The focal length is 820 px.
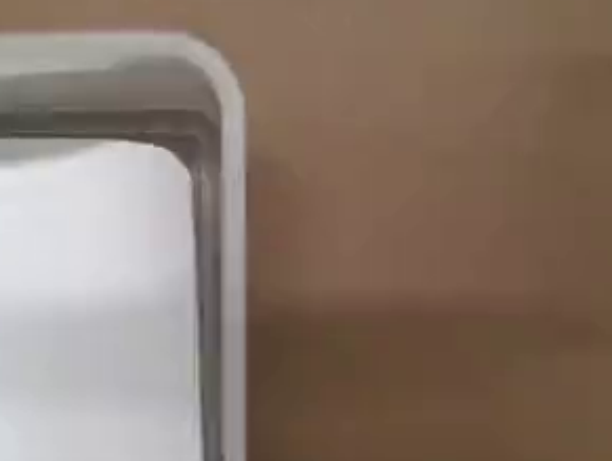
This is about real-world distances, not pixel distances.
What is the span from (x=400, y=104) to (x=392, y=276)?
0.175ft

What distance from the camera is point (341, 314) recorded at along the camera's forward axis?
0.864ft

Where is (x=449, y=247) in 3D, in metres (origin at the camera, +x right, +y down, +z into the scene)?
(0.045, 0.006, 0.262)

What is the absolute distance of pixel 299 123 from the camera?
0.842 feet

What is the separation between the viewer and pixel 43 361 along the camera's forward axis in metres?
0.260

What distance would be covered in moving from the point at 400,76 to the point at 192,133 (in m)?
0.066

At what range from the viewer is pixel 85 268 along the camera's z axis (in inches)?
10.12

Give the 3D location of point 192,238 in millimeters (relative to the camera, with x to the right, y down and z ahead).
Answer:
(-36, 3, 258)

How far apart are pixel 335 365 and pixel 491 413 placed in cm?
5.5

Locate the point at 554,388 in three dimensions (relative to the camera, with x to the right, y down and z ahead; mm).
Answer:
(82, 52, 268)

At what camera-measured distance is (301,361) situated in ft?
0.867

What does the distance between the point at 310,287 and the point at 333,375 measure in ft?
0.100

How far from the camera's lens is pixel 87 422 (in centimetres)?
26.2

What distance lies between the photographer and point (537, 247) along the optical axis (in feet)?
0.864

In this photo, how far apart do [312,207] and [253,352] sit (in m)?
0.051

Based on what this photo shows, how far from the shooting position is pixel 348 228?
26.0 cm

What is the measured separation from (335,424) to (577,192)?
0.107m

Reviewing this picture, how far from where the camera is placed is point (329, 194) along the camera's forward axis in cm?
25.9
